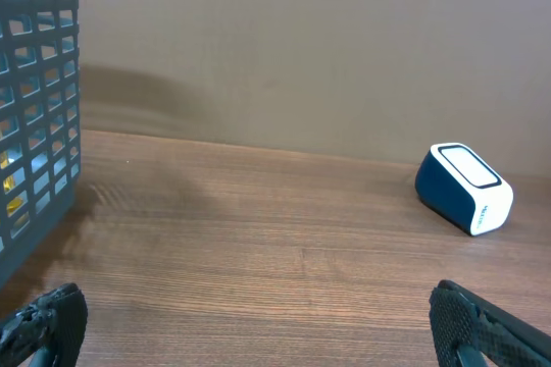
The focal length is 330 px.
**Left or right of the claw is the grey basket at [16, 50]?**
Left.

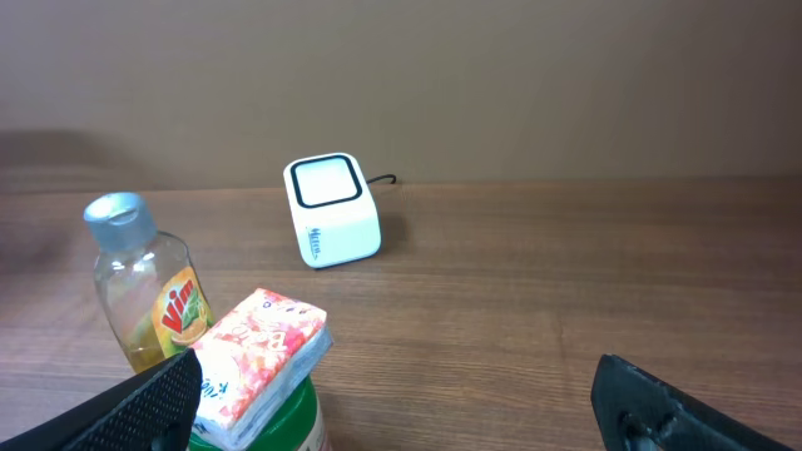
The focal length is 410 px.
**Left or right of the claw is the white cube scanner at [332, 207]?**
Left.

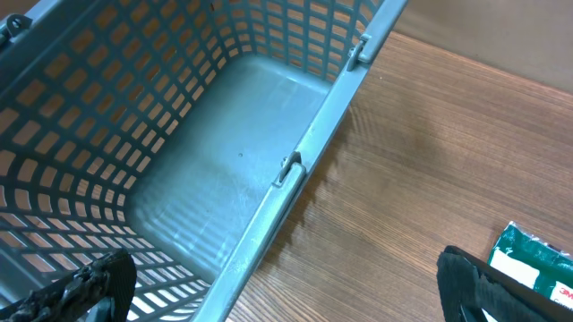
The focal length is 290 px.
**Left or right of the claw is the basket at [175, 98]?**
Left.

